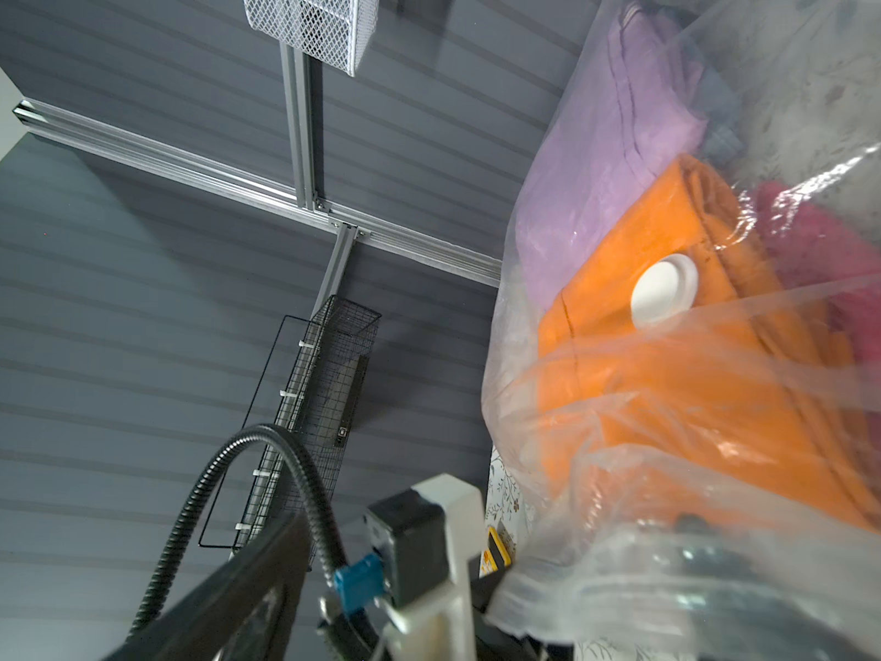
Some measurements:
fingertips to the deep pink-red garment @ (873, 343) along approach axis ... 0.10 metres
hand lateral shift for the deep pink-red garment @ (873, 343) ... right by 0.19 metres
